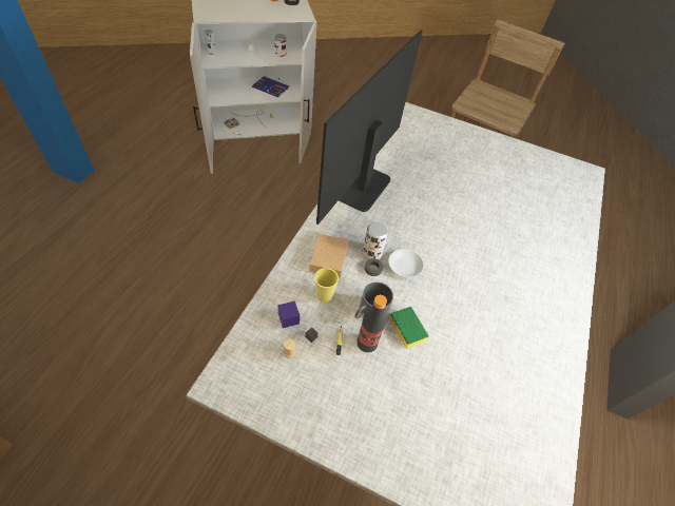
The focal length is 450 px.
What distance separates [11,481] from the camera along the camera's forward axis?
174.0 centimetres

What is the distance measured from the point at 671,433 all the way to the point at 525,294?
1.385m

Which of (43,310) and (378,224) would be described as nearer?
(378,224)

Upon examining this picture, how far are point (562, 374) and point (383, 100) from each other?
979mm

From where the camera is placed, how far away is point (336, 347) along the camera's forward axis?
1239mm

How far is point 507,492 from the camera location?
105.8 centimetres

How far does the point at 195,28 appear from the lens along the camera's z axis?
2.471 meters

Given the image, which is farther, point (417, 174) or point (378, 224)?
point (417, 174)

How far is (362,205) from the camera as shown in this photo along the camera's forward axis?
1.580m

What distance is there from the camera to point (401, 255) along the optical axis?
145.8 cm

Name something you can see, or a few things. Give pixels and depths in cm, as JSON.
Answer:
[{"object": "bottle", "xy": [372, 326], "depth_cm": 113.3}, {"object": "can", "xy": [374, 240], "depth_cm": 136.2}, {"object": "box", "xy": [328, 254], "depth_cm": 139.5}, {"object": "cup", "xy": [325, 280], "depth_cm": 132.9}]

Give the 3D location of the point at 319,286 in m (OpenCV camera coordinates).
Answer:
(-0.052, 0.094, 1.258)

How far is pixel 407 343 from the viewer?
1.242 m

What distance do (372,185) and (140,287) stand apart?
1402 mm

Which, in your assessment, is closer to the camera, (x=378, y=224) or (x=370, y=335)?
(x=370, y=335)

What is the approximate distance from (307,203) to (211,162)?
2.178 ft

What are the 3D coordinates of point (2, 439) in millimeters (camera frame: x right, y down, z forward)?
(-1313, 730, 1748)

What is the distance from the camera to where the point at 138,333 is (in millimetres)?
2161
